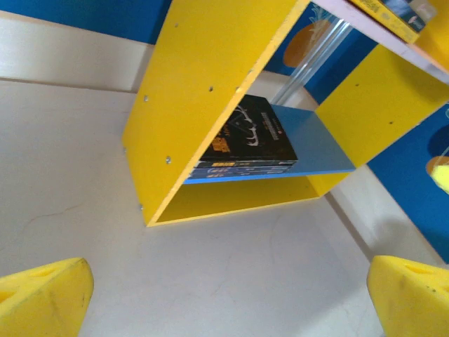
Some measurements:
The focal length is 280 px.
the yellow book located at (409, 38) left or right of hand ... right
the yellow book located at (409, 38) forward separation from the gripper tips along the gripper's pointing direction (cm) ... 29.8
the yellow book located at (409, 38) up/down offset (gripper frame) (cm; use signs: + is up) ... +7.0
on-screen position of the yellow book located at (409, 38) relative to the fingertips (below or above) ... above
